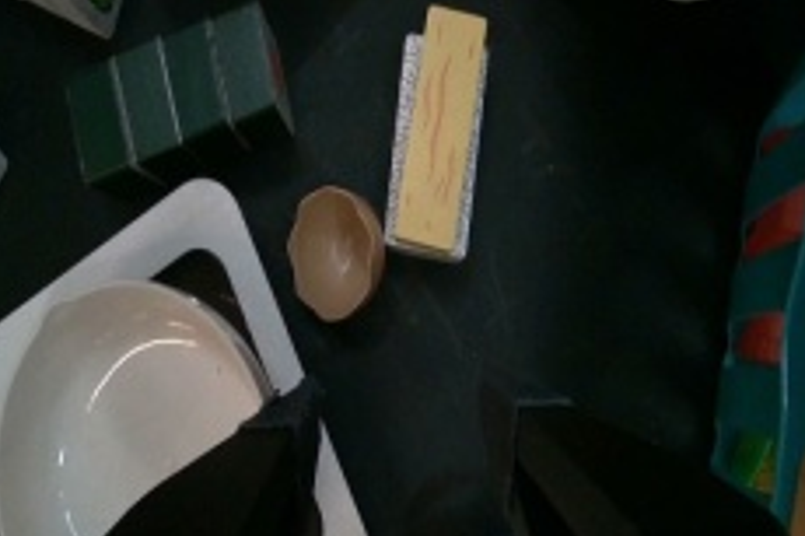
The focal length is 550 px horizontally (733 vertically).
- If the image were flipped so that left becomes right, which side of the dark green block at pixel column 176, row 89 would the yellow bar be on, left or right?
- Left.
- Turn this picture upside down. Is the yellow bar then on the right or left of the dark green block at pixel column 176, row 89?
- Left.
